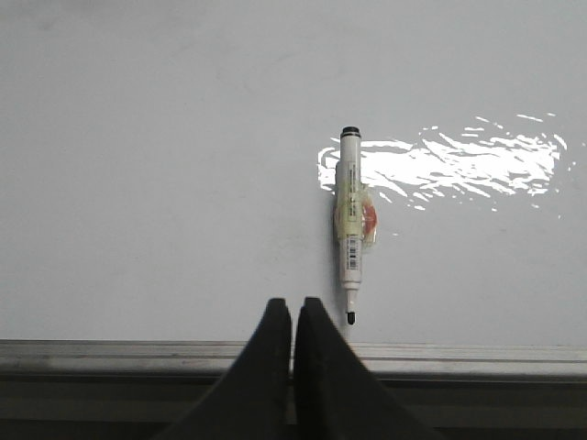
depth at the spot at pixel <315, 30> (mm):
398
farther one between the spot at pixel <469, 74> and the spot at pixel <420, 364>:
spot at pixel <469, 74>
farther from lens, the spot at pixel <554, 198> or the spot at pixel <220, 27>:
spot at pixel <220, 27>
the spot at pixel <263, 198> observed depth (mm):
338
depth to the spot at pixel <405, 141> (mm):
358
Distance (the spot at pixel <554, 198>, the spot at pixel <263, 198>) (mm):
217
